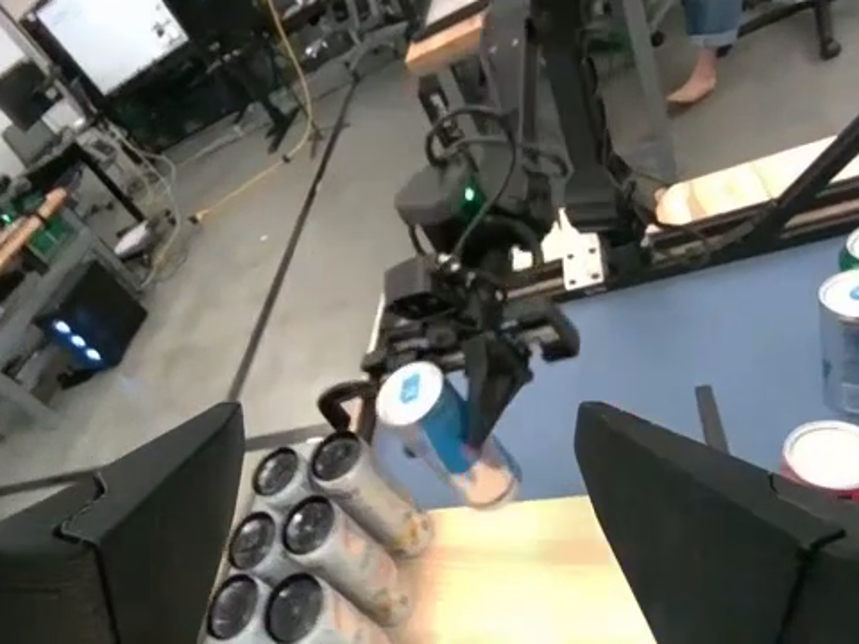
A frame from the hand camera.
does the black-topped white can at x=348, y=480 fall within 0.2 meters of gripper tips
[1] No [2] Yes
1
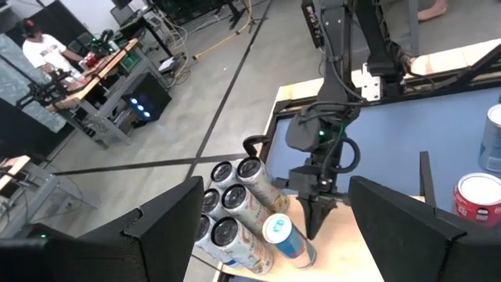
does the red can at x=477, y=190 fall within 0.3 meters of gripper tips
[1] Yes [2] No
2
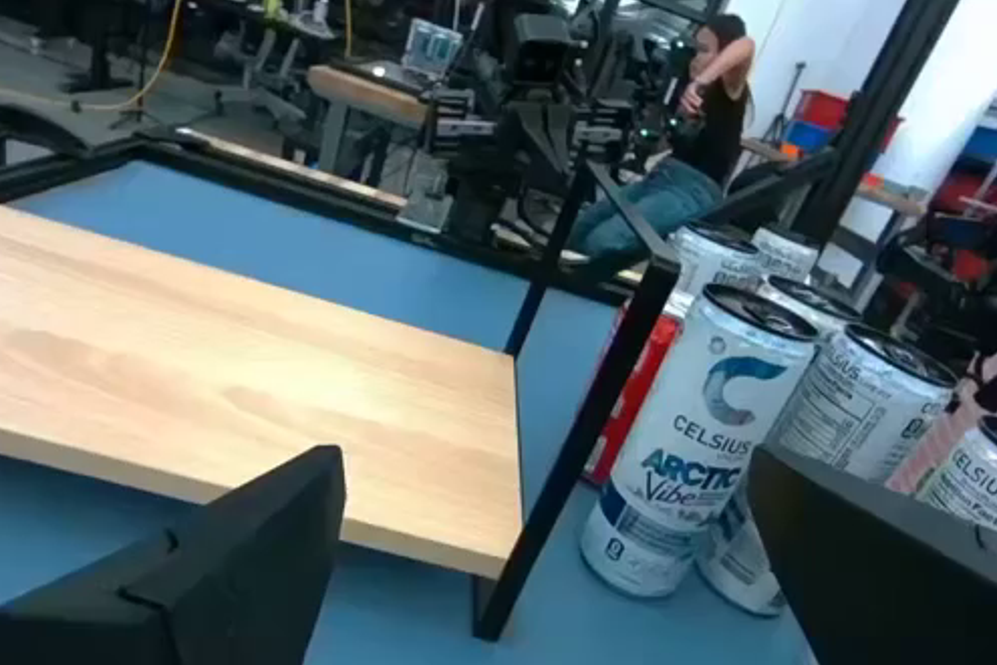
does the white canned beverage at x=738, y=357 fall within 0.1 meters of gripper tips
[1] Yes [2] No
2
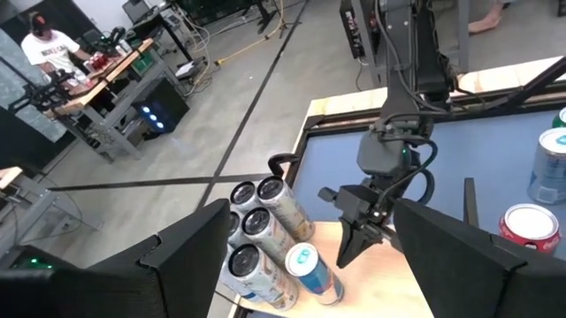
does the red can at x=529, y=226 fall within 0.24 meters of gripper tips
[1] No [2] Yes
1
